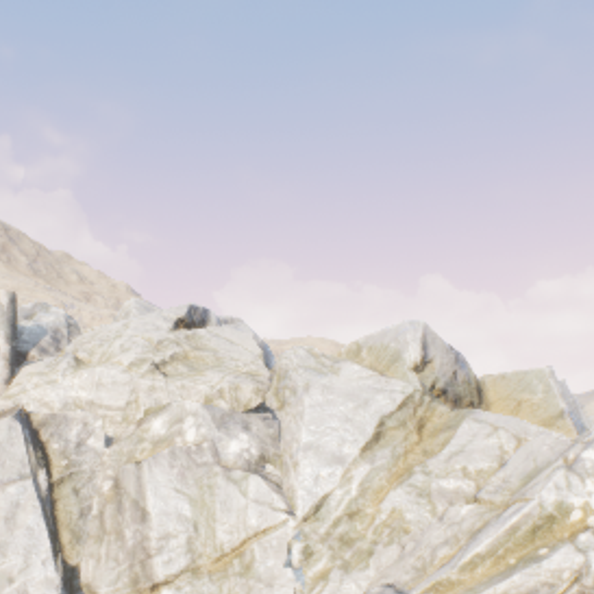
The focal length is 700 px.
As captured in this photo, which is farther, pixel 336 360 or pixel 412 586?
pixel 336 360

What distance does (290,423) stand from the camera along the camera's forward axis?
1097 inches

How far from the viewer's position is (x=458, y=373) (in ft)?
103

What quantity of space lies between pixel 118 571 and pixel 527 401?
18.9 metres

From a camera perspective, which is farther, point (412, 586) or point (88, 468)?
point (88, 468)

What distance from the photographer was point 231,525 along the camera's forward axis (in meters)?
24.6

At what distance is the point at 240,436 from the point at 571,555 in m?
13.3

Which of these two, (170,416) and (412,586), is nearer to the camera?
(412,586)

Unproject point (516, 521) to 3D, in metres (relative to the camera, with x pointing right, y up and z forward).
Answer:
(5.83, -6.21, 19.32)

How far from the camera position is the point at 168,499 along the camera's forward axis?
25830 millimetres

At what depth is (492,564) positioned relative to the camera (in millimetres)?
19226

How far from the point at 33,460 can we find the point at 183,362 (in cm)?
879

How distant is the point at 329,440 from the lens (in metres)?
26.3

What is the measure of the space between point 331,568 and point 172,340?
15.6 m

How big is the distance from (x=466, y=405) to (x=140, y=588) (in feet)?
51.8

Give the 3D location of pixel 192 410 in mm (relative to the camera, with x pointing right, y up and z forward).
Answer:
(-4526, -4941, 28909)

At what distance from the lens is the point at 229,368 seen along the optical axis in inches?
1315

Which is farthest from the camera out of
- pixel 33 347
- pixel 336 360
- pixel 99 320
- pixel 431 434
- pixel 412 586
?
pixel 99 320

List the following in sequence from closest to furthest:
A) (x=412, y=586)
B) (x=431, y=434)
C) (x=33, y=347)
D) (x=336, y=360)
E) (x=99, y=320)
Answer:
(x=412, y=586) → (x=431, y=434) → (x=336, y=360) → (x=33, y=347) → (x=99, y=320)

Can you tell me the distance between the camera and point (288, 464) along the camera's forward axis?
2617 cm

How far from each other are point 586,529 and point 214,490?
42.1 feet

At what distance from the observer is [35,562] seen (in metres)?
25.5

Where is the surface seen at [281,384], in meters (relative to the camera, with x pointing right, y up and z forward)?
(-0.81, -4.02, 30.72)
